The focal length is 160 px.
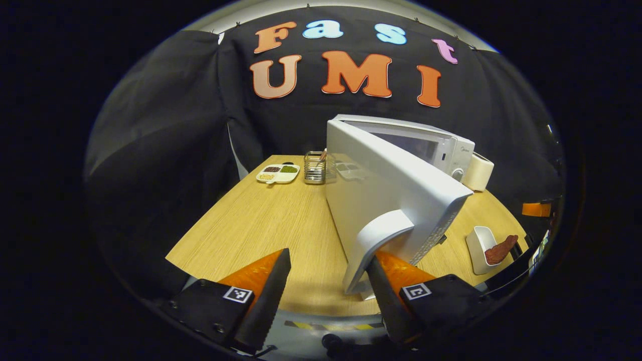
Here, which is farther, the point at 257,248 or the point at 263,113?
the point at 263,113

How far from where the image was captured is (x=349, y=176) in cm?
26.1

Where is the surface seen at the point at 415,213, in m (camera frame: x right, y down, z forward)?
(0.073, 0.027, 0.106)

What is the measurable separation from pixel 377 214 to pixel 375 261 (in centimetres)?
6.7

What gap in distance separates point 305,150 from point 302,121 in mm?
212

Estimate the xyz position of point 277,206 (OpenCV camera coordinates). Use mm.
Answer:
(-139, 86, 488)

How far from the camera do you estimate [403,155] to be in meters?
0.14

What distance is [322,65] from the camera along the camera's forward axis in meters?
0.67

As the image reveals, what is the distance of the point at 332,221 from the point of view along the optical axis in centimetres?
43.0

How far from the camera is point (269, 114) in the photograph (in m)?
0.90

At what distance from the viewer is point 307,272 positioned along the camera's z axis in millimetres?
281

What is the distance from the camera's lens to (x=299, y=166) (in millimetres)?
746

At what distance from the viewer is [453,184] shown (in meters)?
0.09

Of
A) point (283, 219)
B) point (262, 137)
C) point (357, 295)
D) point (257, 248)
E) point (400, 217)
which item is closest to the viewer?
point (400, 217)

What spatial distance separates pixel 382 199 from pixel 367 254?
0.07m

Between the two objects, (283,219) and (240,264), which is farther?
(283,219)

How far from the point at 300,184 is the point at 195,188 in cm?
68.7
